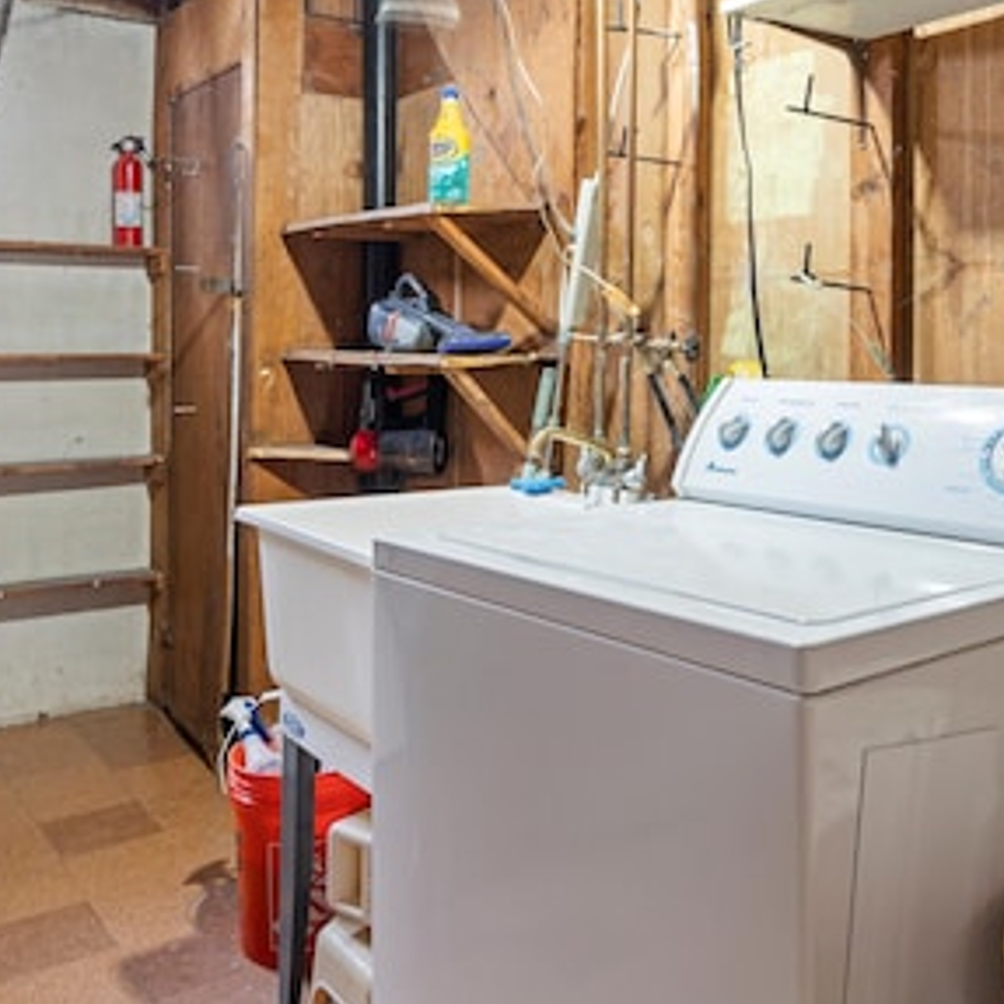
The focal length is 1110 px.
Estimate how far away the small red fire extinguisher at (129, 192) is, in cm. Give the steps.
Edge pixels: (129, 135), (128, 248)
Physical size ~ 34.9 cm
Size in the image = sqrt((129 - 128)**2 + (248 - 135)**2) = 113 px
Depth = focal length * physical size / size in the image = 1110 * 34.9 / 113 = 342.8 cm
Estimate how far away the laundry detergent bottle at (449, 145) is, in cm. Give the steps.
Edge pixels: (451, 83), (448, 207)
Physical size ~ 28.3 cm
Size in the image = sqrt((451 - 448)**2 + (207 - 83)**2) = 124 px
Depth = focal length * physical size / size in the image = 1110 * 28.3 / 124 = 253.3 cm
